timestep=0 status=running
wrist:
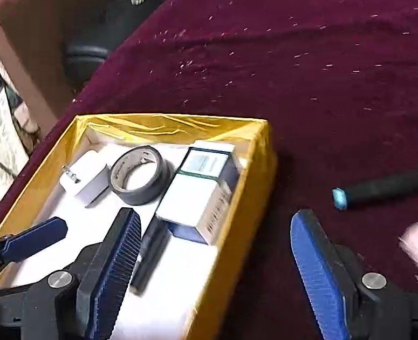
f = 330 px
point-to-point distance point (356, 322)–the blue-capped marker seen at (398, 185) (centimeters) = 18
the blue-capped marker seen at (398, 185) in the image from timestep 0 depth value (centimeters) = 21
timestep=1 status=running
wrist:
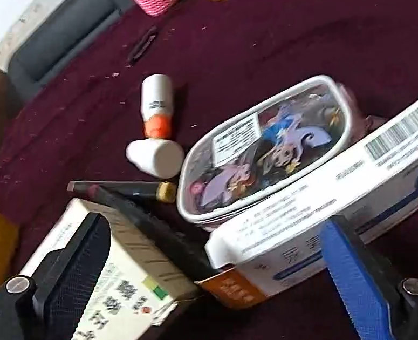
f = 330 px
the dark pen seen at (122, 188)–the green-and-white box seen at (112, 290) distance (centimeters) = 11
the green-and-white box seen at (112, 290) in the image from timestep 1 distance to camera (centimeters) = 14
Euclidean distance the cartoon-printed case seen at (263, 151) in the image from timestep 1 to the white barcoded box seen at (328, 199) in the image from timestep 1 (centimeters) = 4
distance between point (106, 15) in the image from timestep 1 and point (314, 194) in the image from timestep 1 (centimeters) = 152
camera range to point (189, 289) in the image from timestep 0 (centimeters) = 23
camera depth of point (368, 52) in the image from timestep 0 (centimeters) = 33
